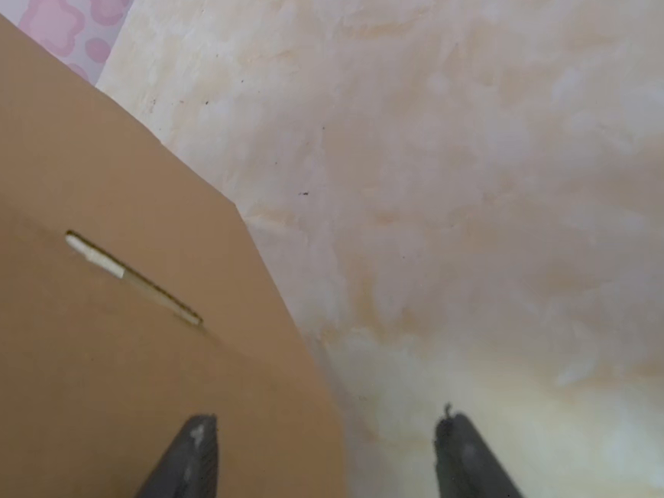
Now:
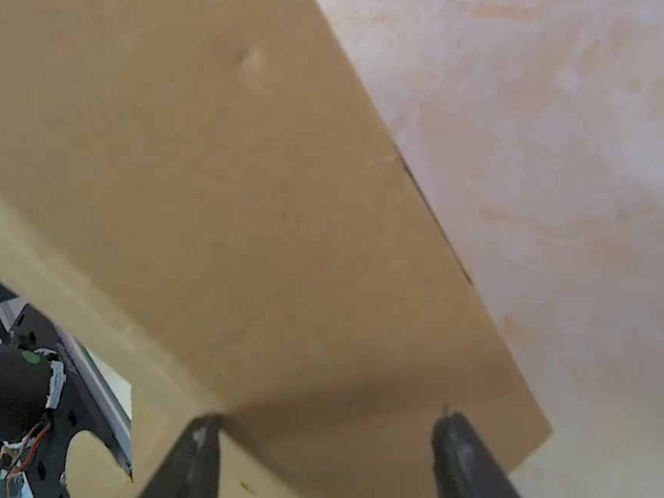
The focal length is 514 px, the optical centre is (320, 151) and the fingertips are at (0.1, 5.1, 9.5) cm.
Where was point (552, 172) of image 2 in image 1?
[431, 169]
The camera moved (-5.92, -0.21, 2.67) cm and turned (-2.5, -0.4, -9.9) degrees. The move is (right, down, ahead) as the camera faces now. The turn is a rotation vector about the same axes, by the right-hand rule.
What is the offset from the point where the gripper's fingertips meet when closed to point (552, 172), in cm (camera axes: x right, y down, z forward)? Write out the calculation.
Same point in image 1: (431, 169)
Lens distortion: small
With the camera's turn undone = (431, 169) rotated by (2.5, 0.4, 9.9) degrees = (432, 166)
Parallax in x = 432 − 552 = -120 px
Pixels from centre = 432 − 320 = 112 px
Depth = (focal length × move right − pixels from centre × move ahead) / parallax = (514 × (-5.92) − 112 × 2.67) / (-120) = (-3042.88 − 299.04) / (-120) = -3341.92 / (-120) = 27.8 cm
Right of the camera = (x − centre x) × depth / focal length = (552 − 320) × 27.8 / 514 = 12.5 cm
Down from the camera = (y − centre y) × depth / focal length = (172 − 151) × 27.8 / 514 = 1.1 cm
From the fingertips = (right, down, depth) − fingertips = (12.5, 1.1, 27.8) − (0.1, 5.1, 9.5) = (12.4, -4.0, 18.3) cm
Between the fingers? no
